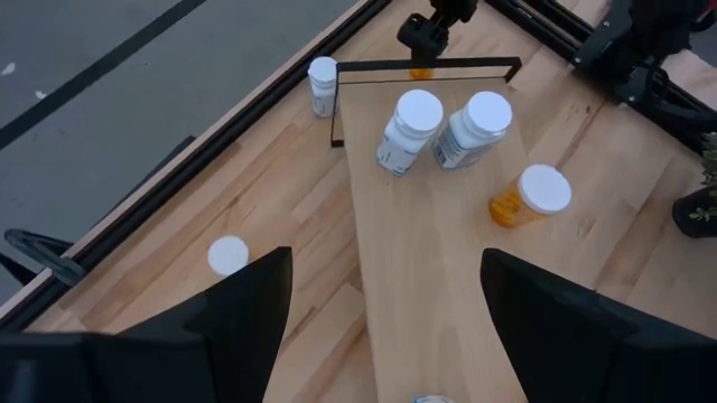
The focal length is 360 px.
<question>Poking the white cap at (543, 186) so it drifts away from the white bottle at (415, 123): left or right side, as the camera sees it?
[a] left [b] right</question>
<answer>[a] left</answer>
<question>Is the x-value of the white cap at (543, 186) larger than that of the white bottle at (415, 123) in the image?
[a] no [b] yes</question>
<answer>[b] yes</answer>
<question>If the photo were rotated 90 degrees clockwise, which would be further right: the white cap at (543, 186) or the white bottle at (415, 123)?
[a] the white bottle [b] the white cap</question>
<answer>[a] the white bottle</answer>
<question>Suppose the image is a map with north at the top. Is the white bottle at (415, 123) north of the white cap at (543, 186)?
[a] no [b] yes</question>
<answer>[b] yes</answer>
